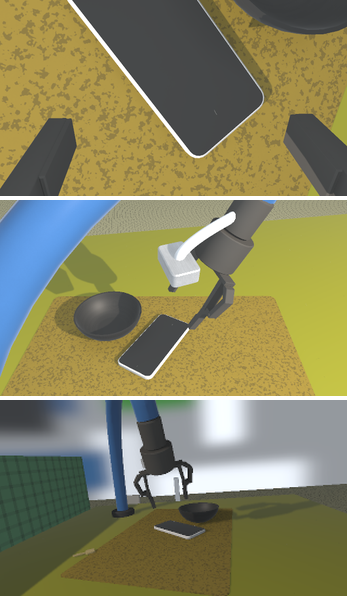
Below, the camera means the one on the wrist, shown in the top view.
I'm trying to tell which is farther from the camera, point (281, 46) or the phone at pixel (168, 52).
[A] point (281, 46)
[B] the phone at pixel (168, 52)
A
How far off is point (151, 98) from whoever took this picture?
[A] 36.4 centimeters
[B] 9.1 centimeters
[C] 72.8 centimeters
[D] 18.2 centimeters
D
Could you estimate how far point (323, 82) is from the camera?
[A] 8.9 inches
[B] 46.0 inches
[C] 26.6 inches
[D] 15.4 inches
A
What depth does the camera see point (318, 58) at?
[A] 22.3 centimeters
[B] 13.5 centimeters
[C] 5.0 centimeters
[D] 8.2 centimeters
A
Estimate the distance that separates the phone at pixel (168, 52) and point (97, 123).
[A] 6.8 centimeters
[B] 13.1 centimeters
A
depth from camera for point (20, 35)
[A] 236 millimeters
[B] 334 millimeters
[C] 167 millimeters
C
